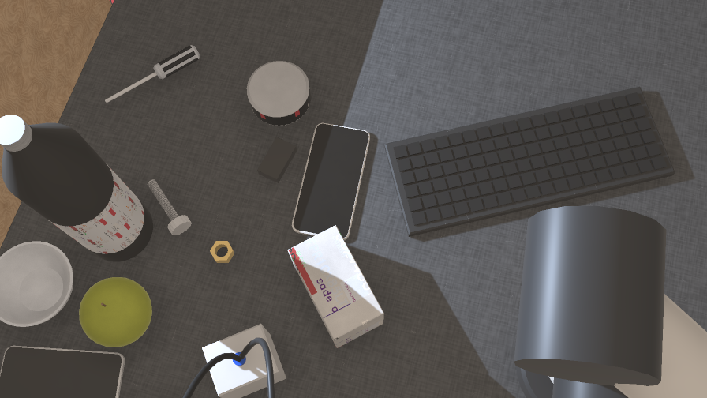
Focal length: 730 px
### Depth reading at the bolt at column 176, row 220? (in inches)
36.8

### i need the depth for the box at column 336, row 286
(in inches)
33.8

### Compute the depth of the can at column 278, row 92 in camera coordinates. (in inches)
38.8

### Quick one: depth of the bowl at column 33, row 283? (in inches)
36.9

### How far is the spot at pixel column 179, row 62 from where the picture was taken? (in inches)
40.2

### Looking at this photo, what's the depth of the spot at pixel column 206, row 91? (in inches)
40.4

### Which of these is closer to the viewer: the spot at pixel column 230, row 373 or the spot at pixel column 458, row 150?
spot at pixel column 230, row 373

### What's the depth to the spot at pixel column 261, row 137? (in inches)
39.4

